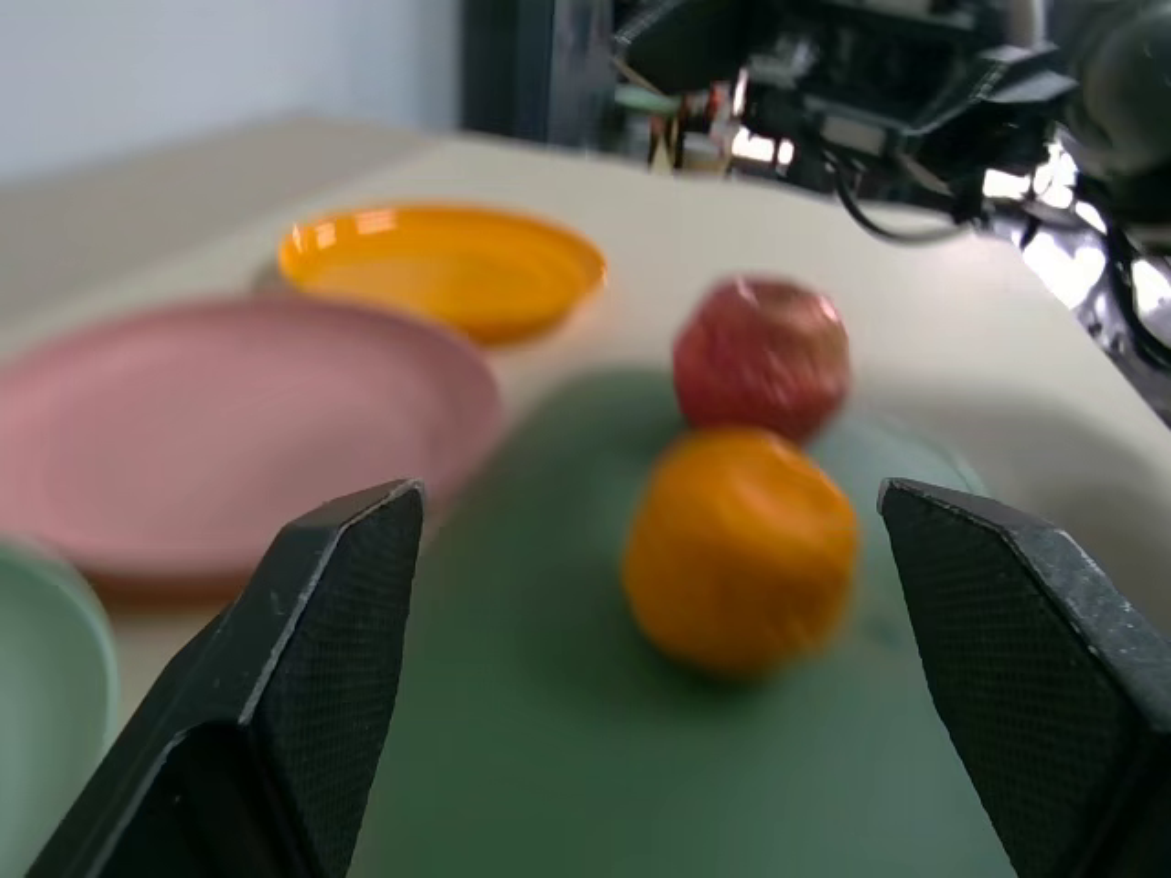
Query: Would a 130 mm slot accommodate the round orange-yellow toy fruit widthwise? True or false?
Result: true
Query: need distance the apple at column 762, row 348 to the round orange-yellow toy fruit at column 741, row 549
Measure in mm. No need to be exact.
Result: roughly 119 mm
